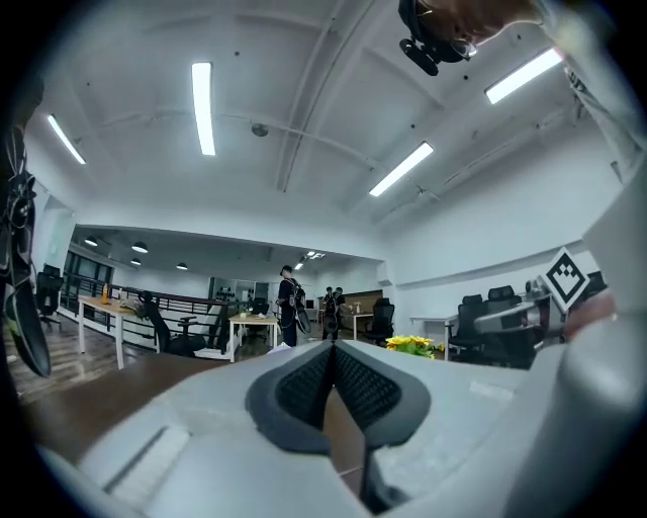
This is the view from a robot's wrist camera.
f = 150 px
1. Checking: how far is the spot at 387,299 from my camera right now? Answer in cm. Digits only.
311.4
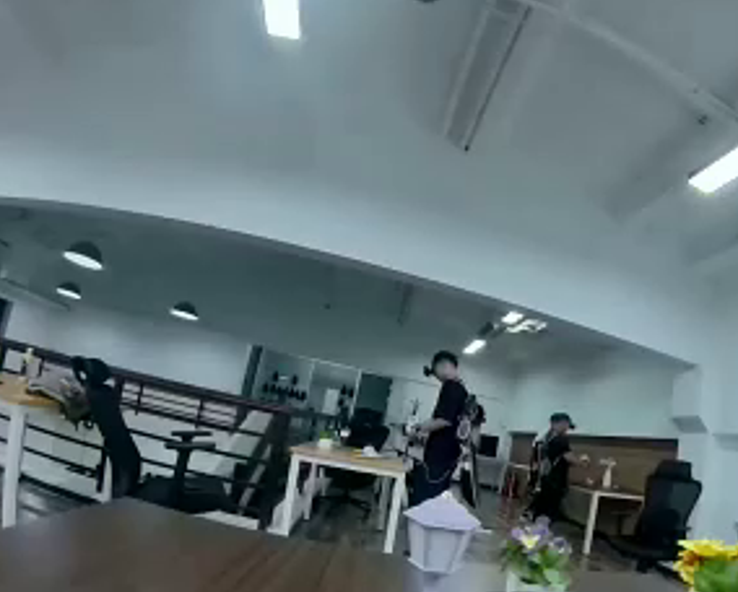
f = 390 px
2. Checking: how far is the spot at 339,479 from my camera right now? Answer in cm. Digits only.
413.8
